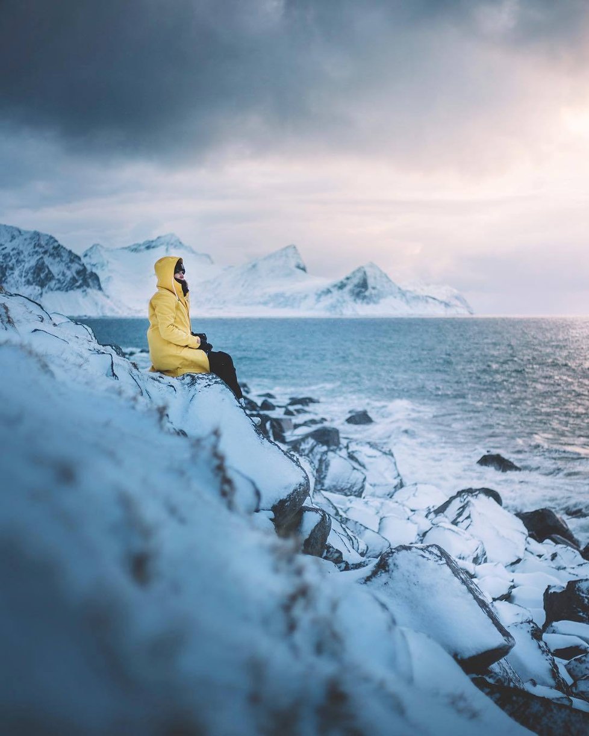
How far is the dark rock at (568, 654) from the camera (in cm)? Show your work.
Edge pixels: (554, 656), (588, 650)
Actual size ~ 39.2 cm
Size in the image = sqrt((588 - 554)**2 + (656 - 650)**2) = 35 px
Focal length ~ 390 px
Distance from the camera = focal length * actual size / size in the image = 390 * 39.2 / 35 = 436.8 cm
